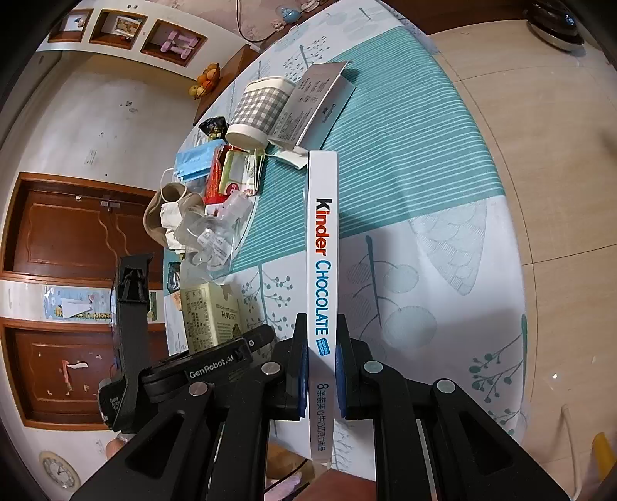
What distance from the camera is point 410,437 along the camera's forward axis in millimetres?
47

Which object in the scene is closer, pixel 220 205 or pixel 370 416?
pixel 370 416

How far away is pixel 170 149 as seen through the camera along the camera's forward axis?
6.597 ft

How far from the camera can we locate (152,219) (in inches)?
13.37

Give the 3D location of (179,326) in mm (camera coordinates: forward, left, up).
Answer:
(471, 319, -141)

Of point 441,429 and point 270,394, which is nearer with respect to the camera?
point 441,429

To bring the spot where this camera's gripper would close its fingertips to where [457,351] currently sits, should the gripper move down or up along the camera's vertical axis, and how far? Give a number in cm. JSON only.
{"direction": "down", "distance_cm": 2.4}

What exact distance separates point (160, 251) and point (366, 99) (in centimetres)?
242.6

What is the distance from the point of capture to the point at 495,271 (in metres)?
0.125

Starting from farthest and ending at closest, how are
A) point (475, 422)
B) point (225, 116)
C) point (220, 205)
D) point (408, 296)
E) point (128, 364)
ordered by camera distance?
point (225, 116)
point (220, 205)
point (408, 296)
point (128, 364)
point (475, 422)

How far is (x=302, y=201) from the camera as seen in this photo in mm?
239

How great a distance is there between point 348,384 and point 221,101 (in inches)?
24.15

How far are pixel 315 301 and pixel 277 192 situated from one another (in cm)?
20.3

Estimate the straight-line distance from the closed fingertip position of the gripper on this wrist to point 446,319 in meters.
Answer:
0.091

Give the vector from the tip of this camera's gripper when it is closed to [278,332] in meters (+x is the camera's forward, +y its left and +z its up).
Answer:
(0.123, 0.043, -0.038)

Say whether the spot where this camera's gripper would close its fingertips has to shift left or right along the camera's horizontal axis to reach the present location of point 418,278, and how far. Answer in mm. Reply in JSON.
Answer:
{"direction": "right", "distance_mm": 73}

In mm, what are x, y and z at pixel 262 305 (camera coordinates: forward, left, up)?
(272, 64, -47)

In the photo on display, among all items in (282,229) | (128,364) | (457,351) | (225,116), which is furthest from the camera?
(225,116)

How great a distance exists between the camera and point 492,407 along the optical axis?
11.2 cm

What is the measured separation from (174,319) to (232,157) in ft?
1.394

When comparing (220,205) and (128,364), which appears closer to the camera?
(128,364)

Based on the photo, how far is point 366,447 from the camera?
0.564ft

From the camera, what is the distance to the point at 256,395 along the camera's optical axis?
0.066 m

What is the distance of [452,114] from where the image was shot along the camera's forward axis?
0.141 m

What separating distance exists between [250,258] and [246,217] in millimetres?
56

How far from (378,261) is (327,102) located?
0.167 m

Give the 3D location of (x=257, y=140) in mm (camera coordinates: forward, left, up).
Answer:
(253, 71, 152)
